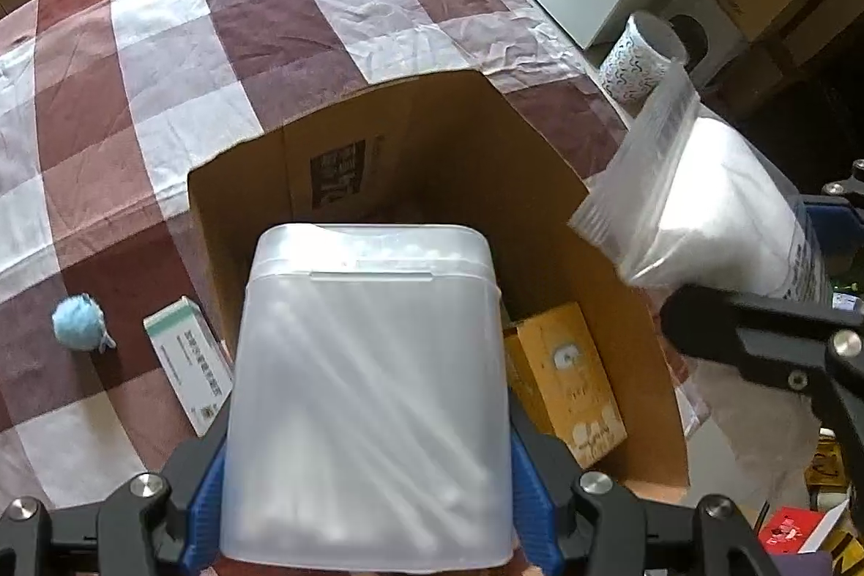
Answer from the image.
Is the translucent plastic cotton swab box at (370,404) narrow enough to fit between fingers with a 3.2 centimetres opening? no
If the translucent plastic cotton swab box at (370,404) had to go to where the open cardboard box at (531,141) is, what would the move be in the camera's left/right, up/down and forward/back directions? right: 7.6 centimetres, up: 9.1 centimetres, forward: 10.9 centimetres
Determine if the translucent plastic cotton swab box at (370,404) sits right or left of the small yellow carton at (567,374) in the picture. left
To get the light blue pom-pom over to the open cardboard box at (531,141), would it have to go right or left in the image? right
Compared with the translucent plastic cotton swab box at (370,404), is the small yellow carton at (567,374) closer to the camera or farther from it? farther
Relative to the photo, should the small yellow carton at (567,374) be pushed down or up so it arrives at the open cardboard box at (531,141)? up
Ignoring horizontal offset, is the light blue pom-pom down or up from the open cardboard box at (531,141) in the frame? down
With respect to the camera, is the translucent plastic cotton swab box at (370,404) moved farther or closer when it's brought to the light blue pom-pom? farther
